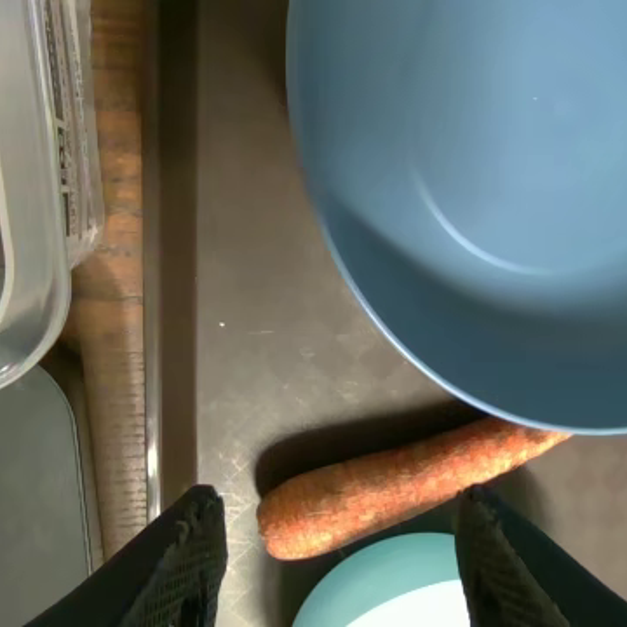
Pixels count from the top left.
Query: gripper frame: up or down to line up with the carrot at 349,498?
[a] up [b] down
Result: b
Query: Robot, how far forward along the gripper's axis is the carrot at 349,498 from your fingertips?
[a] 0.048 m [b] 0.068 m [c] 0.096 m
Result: b
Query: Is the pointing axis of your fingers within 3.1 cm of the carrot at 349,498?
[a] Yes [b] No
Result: b
